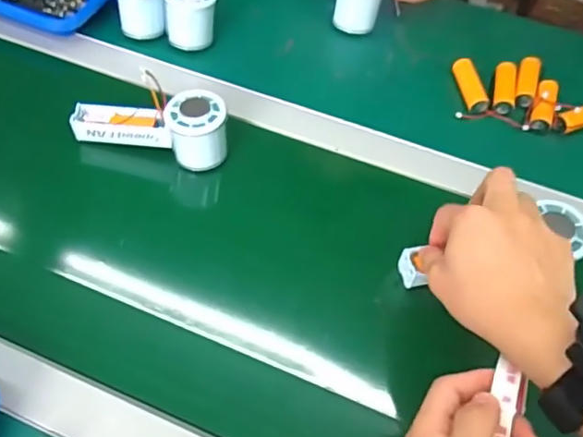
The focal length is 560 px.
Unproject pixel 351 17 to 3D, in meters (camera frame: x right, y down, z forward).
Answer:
(0.072, -0.248, 0.681)

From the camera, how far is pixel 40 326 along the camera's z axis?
136.7cm

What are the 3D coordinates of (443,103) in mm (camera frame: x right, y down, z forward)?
(172, -132, 645)

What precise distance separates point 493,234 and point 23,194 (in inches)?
46.31

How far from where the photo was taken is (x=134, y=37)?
63.8cm

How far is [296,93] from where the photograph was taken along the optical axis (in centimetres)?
63.4

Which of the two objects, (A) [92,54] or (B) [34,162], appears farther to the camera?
(B) [34,162]

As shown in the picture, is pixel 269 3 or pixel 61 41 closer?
pixel 61 41

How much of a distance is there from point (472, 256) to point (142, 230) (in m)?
1.223

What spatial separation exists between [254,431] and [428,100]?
590 mm

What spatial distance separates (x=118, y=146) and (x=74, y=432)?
0.278 meters

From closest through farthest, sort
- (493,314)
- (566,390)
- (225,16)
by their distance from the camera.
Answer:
(566,390)
(493,314)
(225,16)

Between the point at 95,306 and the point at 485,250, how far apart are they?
124.4 centimetres

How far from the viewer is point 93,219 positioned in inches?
57.82

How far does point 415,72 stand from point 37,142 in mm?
946

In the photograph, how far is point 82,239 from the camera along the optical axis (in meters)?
1.464

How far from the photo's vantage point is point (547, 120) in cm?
61.1

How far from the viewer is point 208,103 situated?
51.9 centimetres

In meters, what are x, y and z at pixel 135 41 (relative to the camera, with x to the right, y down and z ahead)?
(-0.186, -0.211, 0.640)

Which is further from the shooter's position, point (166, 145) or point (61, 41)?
point (61, 41)

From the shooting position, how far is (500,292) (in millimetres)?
369

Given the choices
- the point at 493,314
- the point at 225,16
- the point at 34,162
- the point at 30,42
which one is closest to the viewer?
the point at 493,314

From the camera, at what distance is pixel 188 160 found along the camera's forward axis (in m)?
0.540
